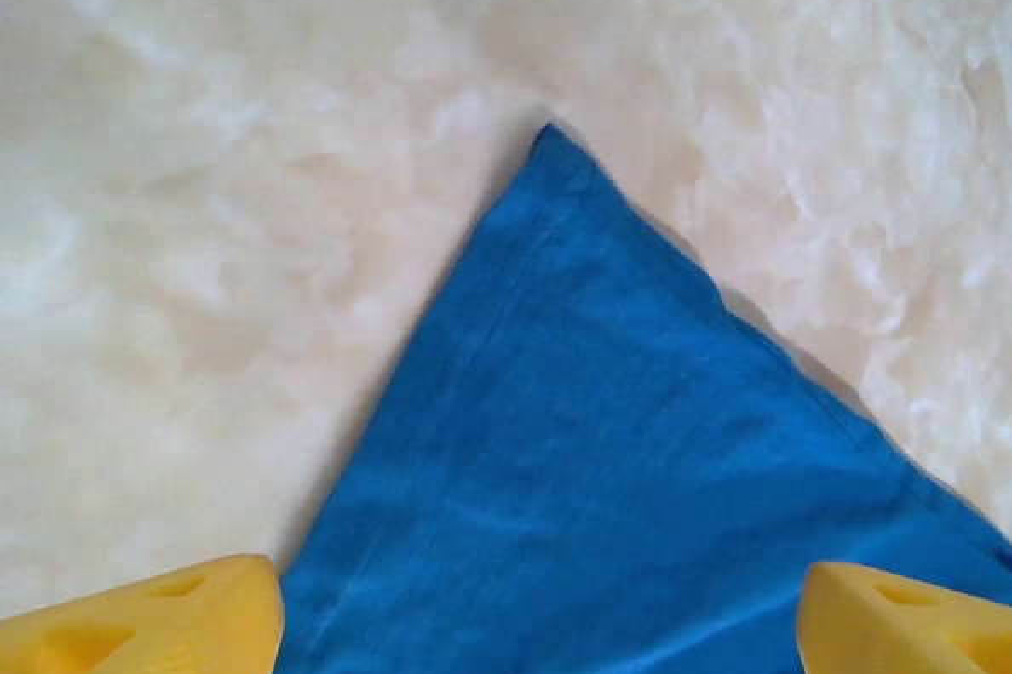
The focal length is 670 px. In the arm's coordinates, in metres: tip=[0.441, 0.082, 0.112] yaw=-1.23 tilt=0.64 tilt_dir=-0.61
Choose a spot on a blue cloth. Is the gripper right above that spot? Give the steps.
Blue cloth: at (576, 518)
Where the gripper would land: (353, 450)
Gap right in the image ≈ 0.068 m
Gap up in the image ≈ -0.029 m
Image right, in the arm's axes = (cos(yaw), sin(yaw)) = (cos(-1.23), sin(-1.23)) = (0.334, -0.942)
Image up, in the arm's axes = (-sin(yaw), cos(yaw)) = (0.942, 0.334)
Move = gap right · image right + gap up · image up = 0.068 · (0.334, -0.942) + (-0.029) · (0.942, 0.334) = (-0.005, -0.074) m
Target = tip + move = (0.441, 0.082) + (-0.005, -0.074) = (0.436, 0.008) m
Length of the move = √((-0.005)² + (-0.074)²) = 0.074 m
Lined up (within 0.02 m)? 0.074 ≥ 0.02, so no
